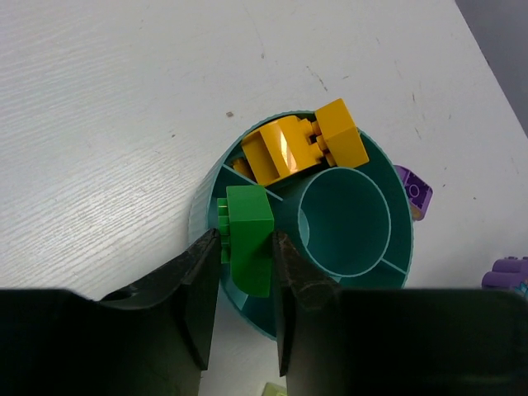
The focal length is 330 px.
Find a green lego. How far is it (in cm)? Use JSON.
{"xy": [246, 223], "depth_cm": 13.9}
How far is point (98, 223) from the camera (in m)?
0.240
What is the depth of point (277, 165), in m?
0.179
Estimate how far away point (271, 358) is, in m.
0.272
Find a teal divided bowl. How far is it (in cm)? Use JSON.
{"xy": [345, 218], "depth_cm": 22.1}
